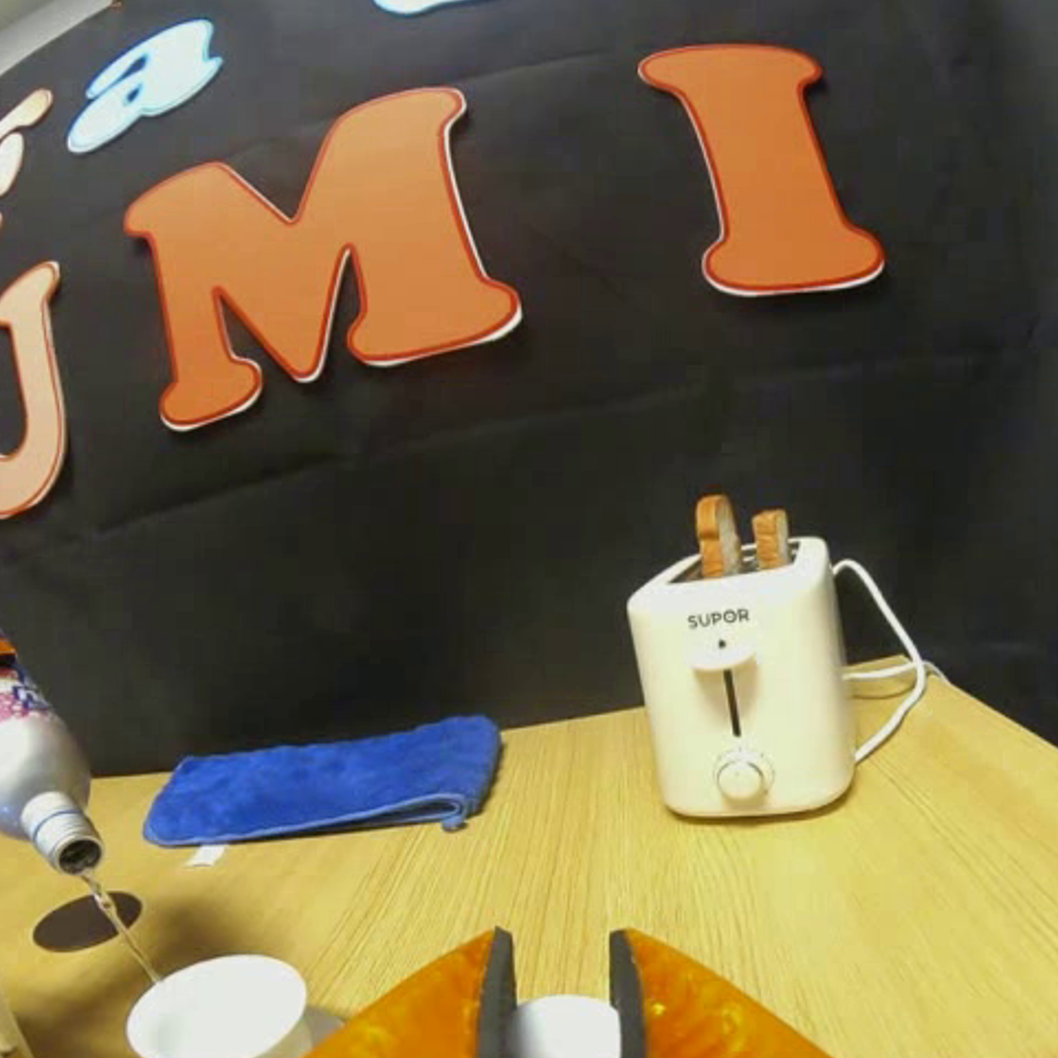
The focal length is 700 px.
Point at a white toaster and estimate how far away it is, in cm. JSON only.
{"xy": [735, 636], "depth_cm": 38.0}
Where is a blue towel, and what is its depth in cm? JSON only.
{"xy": [403, 779], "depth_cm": 55.8}
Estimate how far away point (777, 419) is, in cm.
55.3
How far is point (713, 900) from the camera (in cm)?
33.3
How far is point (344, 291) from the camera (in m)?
0.553
